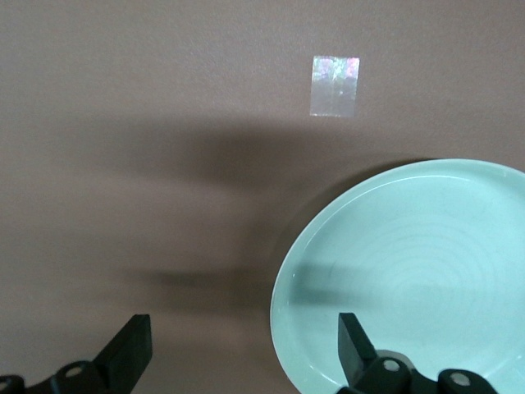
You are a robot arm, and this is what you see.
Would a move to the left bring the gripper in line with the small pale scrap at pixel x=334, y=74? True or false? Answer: false
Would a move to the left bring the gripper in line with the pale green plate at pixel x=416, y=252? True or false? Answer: false
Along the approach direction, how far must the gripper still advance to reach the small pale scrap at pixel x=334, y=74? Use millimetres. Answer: about 12 mm
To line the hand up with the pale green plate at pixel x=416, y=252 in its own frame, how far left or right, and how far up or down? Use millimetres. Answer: 102 mm to the right and 28 mm up
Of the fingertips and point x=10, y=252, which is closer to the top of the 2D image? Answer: point x=10, y=252
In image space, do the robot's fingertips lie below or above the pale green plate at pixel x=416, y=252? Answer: below
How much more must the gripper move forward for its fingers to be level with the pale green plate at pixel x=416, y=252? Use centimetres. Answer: about 3.0 cm
